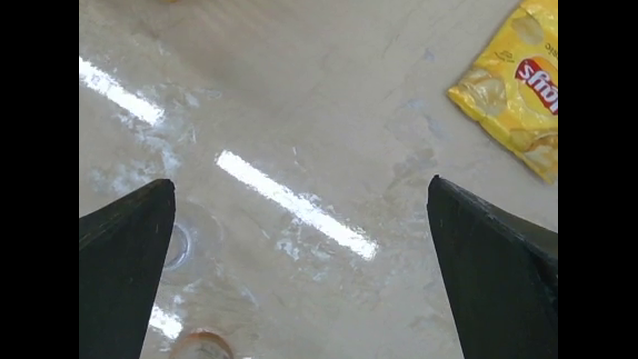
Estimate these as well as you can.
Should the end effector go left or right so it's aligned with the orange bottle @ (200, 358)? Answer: left
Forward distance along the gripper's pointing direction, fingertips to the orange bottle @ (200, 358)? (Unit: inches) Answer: 0.3
